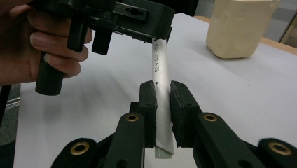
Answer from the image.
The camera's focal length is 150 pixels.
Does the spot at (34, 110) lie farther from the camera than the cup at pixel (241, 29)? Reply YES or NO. NO.
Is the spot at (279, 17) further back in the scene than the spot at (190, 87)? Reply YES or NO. YES.
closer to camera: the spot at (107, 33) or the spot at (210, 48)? The spot at (107, 33).
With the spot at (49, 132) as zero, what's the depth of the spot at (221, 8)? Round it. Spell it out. Three inches.
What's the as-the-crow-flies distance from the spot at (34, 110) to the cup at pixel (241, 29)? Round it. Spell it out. Fourteen inches.
